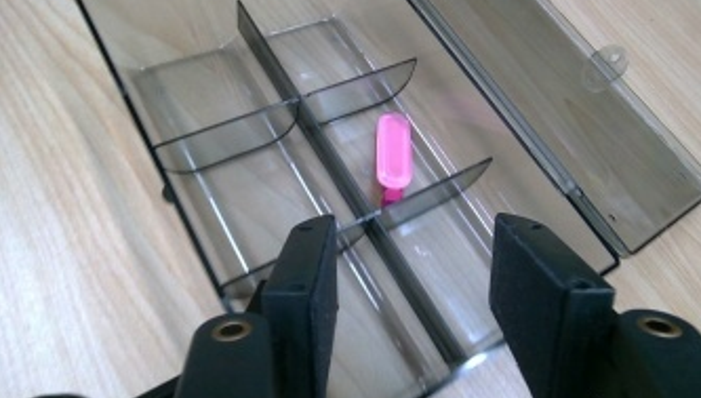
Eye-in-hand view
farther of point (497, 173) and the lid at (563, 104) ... lid at (563, 104)
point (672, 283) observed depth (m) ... 0.205
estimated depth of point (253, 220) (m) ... 0.191
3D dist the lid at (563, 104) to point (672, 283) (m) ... 0.108
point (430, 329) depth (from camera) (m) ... 0.178
